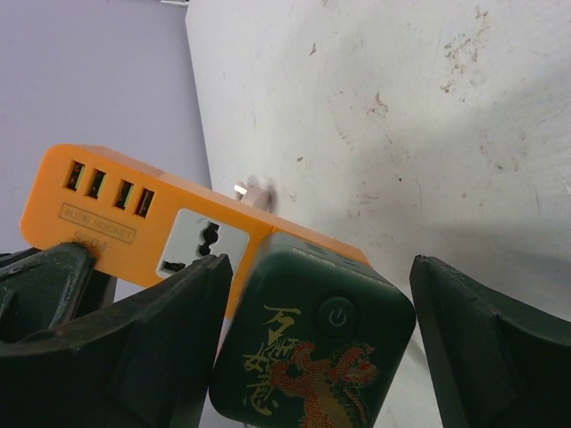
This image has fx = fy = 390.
Query: Along the viewing direction, how far away is the dark green adapter block? Use cm. Round it. Tell me briefly.
Result: The depth is 12 centimeters.
